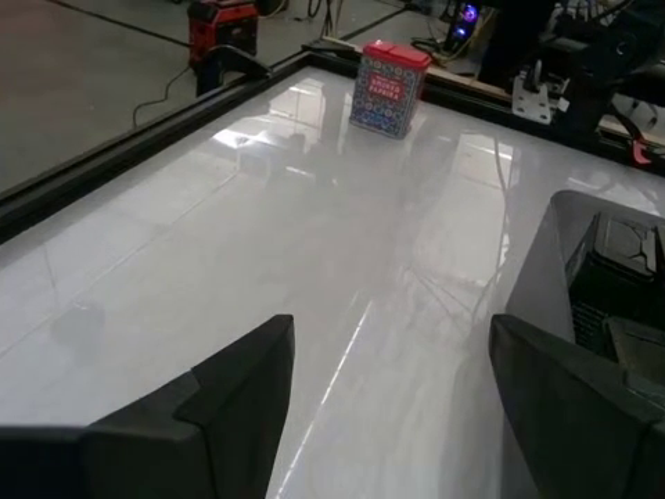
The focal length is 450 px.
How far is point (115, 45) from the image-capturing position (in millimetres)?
2848

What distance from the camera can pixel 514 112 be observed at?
564 mm

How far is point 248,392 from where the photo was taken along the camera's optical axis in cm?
7.4

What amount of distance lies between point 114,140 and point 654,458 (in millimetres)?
383

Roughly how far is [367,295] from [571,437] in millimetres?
219

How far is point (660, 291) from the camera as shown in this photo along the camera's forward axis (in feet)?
0.679

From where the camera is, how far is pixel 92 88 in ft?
7.682

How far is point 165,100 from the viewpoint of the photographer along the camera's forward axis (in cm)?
237.0

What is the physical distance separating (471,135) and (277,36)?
319.8 cm

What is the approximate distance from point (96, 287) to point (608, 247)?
274mm

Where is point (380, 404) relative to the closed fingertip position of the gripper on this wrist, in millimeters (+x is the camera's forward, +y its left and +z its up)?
(120, -10, -59)

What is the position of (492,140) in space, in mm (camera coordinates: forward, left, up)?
(527, -191, 130)

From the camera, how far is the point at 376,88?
464 mm

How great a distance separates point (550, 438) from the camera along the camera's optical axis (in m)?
0.078

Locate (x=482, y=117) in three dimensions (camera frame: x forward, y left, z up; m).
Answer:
(0.576, -0.196, 0.172)

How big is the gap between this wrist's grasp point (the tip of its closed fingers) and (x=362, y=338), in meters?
0.155

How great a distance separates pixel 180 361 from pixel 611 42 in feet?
1.788

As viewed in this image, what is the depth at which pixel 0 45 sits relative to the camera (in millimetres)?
2555

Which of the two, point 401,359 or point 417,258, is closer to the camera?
point 401,359

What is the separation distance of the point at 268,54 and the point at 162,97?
0.904 m

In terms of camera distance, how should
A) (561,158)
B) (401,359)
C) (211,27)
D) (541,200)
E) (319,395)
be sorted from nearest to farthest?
(319,395) < (401,359) < (541,200) < (561,158) < (211,27)

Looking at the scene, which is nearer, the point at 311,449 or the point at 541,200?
the point at 311,449

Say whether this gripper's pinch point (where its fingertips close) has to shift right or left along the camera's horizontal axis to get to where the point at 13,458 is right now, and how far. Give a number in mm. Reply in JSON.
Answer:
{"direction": "left", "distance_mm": 41}

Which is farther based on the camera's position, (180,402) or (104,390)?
(104,390)

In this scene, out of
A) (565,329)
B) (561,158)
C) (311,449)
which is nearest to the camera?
(565,329)

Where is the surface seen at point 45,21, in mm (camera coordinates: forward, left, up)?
(2945, 1833, 1457)

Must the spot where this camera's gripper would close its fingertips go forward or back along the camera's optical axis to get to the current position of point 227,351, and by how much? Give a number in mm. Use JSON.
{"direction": "back", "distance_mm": 24}
